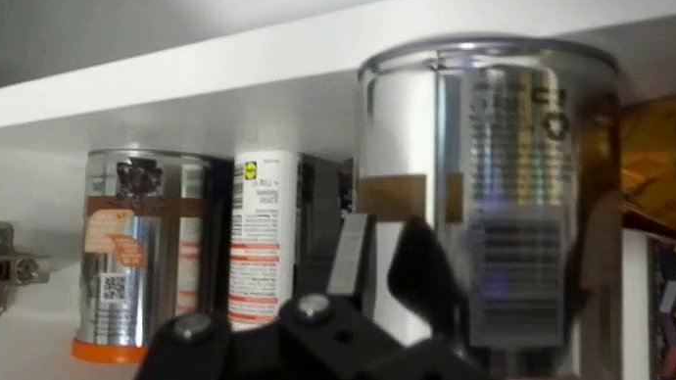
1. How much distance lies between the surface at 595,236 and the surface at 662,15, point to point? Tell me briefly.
5.1cm
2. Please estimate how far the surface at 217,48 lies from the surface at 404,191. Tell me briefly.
9.4cm or so.
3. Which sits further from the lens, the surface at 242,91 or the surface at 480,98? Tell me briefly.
The surface at 242,91.
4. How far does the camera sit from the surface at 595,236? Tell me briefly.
Close to 15.0cm.
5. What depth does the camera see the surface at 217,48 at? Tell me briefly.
About 22.3cm from the camera.
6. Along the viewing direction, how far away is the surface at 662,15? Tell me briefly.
About 13.4cm.
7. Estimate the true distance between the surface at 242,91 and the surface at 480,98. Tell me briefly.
Close to 9.6cm.
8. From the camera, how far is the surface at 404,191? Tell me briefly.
The surface at 404,191 sits about 16.2cm away.
